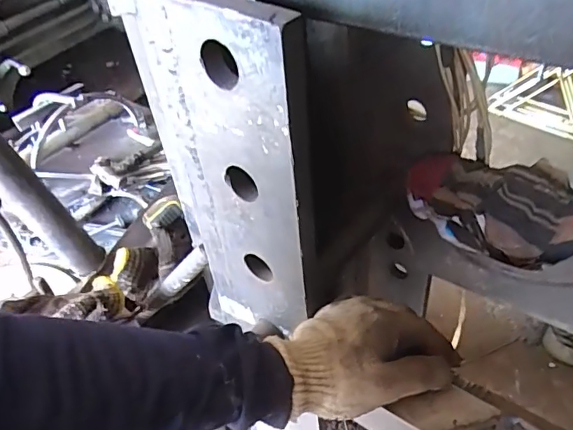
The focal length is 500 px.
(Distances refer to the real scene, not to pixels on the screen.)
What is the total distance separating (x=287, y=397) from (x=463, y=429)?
13.4cm

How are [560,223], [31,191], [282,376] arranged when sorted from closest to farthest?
[282,376] → [560,223] → [31,191]

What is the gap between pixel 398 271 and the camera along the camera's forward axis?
795 mm

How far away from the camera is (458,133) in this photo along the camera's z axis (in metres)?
0.61

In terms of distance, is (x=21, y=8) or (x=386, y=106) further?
(x=21, y=8)

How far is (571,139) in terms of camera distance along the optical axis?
2.25 metres

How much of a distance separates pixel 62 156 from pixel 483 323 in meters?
1.26

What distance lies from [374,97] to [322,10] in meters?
0.28

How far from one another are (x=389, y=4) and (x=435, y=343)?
0.830 feet

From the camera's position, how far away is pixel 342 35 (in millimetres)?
534

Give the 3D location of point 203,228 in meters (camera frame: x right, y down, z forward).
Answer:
(-0.077, 0.014, 0.476)

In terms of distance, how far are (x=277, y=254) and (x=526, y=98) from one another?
2.31 meters

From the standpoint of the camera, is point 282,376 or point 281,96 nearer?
point 281,96

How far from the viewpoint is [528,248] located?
50.4 centimetres

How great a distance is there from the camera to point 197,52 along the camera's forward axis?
0.33 metres

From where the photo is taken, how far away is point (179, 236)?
75.3 centimetres

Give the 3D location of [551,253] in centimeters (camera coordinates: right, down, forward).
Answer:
(27.3, 4.1, 51.1)

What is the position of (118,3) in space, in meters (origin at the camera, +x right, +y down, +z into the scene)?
(-0.111, -0.139, 0.350)

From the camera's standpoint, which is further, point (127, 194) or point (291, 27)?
point (127, 194)

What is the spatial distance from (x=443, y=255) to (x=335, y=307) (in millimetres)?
313

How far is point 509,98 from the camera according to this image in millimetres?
2409

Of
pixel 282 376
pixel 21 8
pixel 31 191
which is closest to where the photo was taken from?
pixel 282 376

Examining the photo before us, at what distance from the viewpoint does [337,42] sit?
0.54 m
